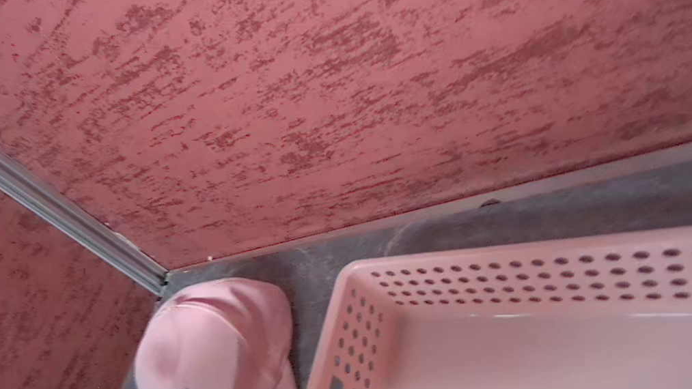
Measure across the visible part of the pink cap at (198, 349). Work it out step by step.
True span ≈ 17.2 cm
Opposite edges: (145, 333), (294, 380)
Span in pixels = sqrt((294 - 145)^2 + (380 - 333)^2) = 156 px
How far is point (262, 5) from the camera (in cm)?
38.9
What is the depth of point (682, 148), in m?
0.38
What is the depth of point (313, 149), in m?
0.51
